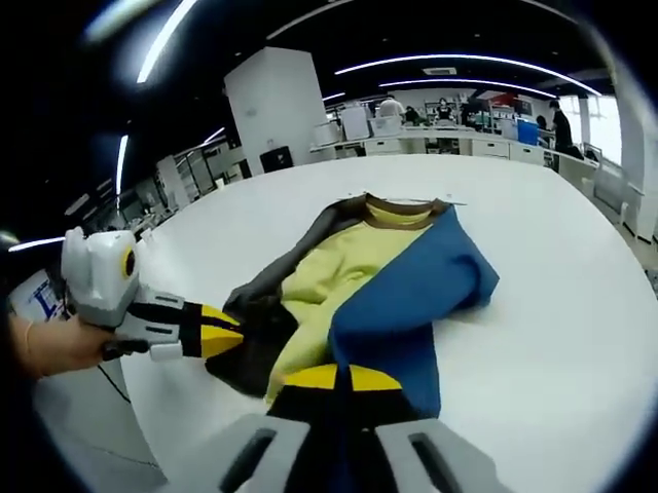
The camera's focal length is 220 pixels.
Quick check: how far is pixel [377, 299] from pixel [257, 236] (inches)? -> approx 14.1 inches
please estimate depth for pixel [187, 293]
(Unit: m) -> That's 0.318 metres.
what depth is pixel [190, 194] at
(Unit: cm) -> Estimated at 475.3 centimetres.
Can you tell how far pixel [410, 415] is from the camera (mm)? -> About 62 millimetres from the camera.
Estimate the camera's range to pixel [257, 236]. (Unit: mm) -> Looks like 438 millimetres.
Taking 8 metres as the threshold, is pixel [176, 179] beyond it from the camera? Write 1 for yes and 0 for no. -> 0
